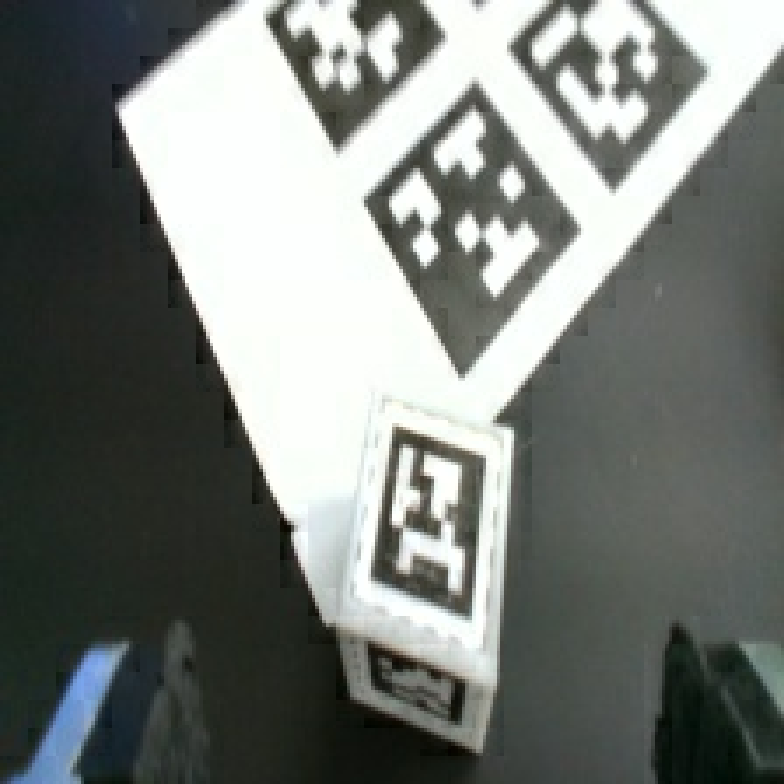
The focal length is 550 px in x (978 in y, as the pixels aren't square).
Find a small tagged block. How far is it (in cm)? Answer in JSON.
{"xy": [418, 624], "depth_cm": 10.4}
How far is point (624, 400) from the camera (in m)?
0.15
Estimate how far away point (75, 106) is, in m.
0.19
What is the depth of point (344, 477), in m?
0.15
